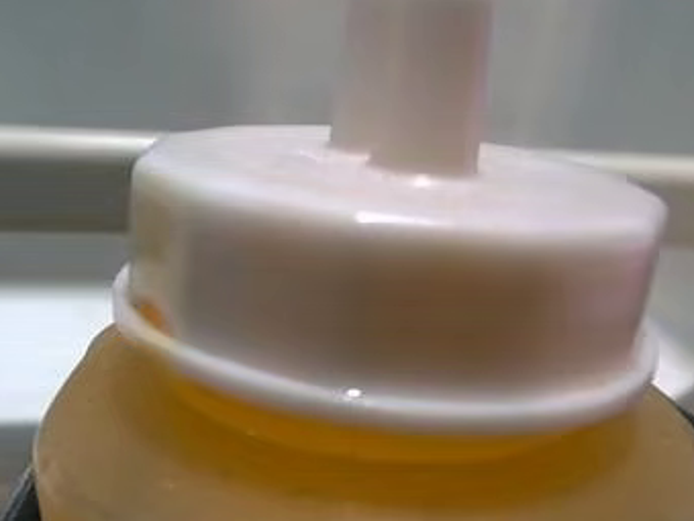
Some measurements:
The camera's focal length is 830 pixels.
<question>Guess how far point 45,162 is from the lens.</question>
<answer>~110 millimeters.</answer>
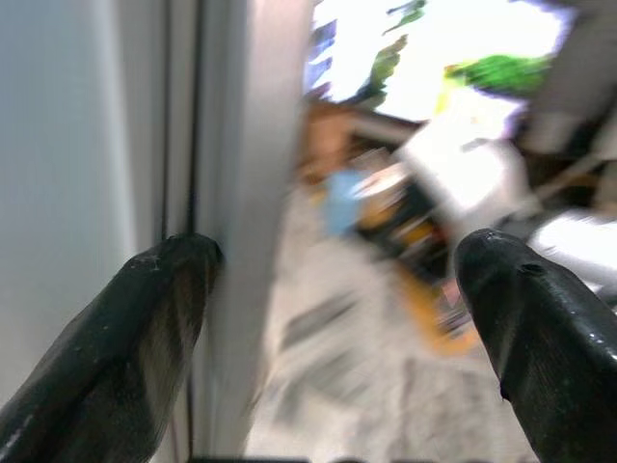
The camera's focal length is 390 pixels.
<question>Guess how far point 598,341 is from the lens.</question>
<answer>~58 millimeters.</answer>
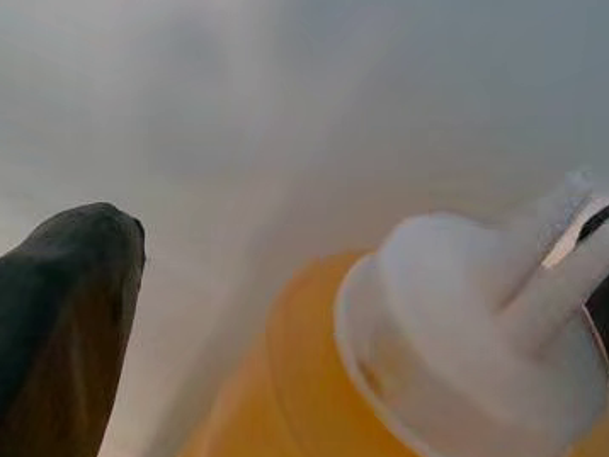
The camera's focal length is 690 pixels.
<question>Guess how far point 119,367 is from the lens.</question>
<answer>~86 millimeters.</answer>
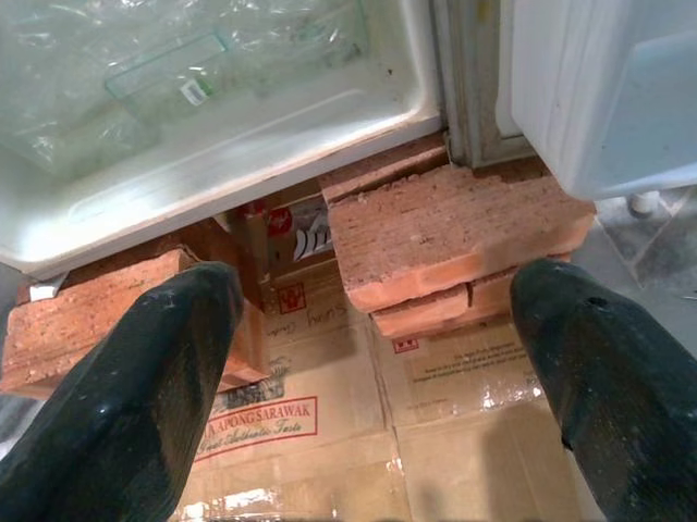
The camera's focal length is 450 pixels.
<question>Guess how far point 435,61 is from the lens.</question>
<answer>~302 millimeters.</answer>
